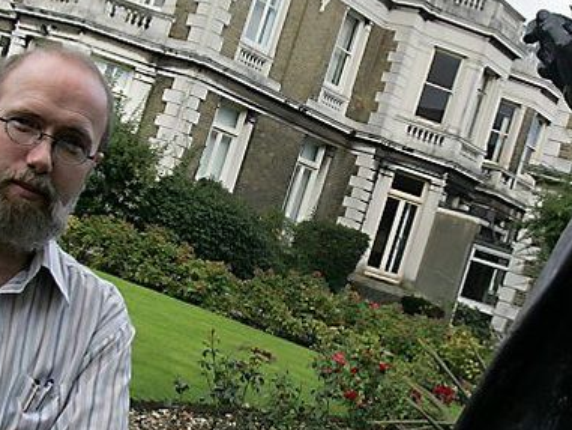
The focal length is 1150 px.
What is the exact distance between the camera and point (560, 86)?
1.94m

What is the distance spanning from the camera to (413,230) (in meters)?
35.3

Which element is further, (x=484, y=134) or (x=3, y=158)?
(x=484, y=134)

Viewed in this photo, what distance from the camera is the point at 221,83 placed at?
30.6m

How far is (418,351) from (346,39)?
1719cm

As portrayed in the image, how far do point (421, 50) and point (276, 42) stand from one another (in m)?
5.33

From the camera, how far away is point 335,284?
103 ft

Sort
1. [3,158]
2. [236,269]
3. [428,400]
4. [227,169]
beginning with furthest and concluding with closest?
1. [227,169]
2. [236,269]
3. [428,400]
4. [3,158]

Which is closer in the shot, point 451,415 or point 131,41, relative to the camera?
point 451,415

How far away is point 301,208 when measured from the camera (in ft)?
115

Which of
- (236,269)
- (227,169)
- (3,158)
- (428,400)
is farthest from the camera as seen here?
(227,169)

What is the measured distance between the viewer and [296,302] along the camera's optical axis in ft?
75.7

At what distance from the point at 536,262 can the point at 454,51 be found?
11685 mm

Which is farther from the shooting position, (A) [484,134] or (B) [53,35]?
(A) [484,134]

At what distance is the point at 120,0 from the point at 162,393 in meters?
21.6

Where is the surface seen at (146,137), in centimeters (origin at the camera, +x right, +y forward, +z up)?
(-335, 2764, 186)

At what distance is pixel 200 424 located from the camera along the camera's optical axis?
959 centimetres

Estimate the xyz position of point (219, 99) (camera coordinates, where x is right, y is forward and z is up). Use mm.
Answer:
(-1780, 30998, 3100)

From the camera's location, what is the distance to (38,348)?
112 inches

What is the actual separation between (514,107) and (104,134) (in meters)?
36.3

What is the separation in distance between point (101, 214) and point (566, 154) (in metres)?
16.5

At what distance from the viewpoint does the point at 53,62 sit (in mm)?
3000

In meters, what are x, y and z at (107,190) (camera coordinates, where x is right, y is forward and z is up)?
(-3.74, 24.15, 0.52)
